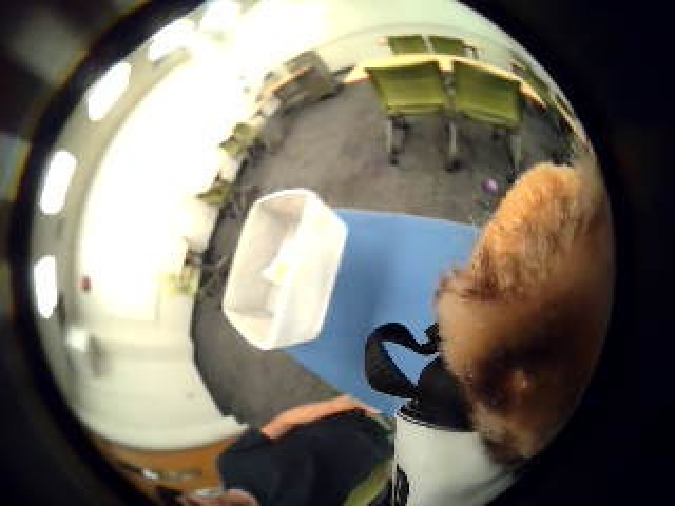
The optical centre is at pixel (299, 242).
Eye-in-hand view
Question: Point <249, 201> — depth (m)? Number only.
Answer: 2.10

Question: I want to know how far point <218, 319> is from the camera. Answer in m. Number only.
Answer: 1.80

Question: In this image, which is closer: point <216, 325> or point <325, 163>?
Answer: point <325, 163>

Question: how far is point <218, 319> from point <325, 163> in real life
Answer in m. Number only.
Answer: 2.20

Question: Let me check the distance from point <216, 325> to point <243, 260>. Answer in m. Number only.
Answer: 1.89

